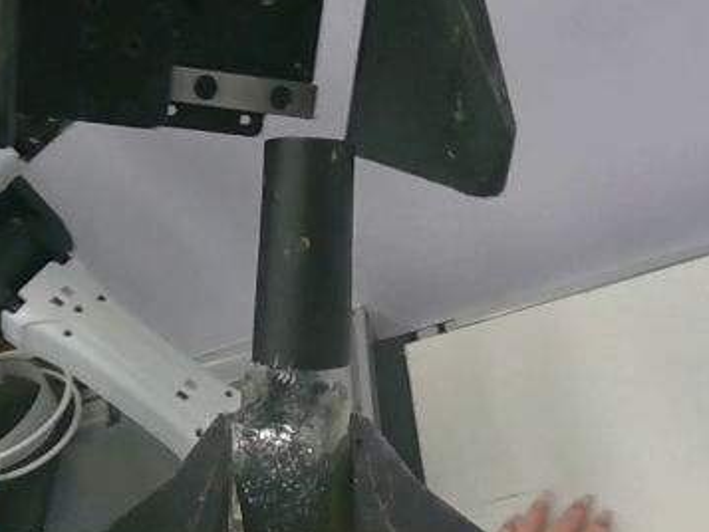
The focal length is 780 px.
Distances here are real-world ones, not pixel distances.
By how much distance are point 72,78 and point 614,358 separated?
590 mm

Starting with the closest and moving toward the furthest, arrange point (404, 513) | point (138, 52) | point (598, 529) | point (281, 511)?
point (404, 513) → point (281, 511) → point (138, 52) → point (598, 529)

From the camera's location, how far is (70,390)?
85.5 centimetres

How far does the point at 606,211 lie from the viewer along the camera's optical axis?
802 mm

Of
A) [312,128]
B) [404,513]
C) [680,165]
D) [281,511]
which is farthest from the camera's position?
[680,165]

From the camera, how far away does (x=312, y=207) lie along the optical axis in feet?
0.403

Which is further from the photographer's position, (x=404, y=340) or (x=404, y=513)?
(x=404, y=340)

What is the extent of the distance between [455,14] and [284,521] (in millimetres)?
106

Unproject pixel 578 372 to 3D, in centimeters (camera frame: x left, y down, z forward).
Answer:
(-19.4, 9.3, 67.9)

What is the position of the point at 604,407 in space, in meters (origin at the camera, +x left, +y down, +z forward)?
(-0.204, 0.117, 0.639)

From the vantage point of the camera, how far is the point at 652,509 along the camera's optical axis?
55.4 cm

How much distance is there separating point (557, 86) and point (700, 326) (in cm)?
24.4

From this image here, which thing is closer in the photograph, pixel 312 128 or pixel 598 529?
pixel 598 529

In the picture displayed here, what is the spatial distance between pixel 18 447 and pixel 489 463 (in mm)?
485

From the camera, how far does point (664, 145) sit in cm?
76.2

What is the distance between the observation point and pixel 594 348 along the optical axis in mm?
694

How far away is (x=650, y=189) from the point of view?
2.587 ft

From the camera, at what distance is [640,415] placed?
622mm

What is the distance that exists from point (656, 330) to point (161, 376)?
0.431 metres

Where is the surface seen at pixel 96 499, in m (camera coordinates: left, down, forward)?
(0.263, 0.237, 0.753)

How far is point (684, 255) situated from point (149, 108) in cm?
73.1

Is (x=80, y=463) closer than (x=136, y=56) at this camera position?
No

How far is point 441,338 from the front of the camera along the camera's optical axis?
774 millimetres
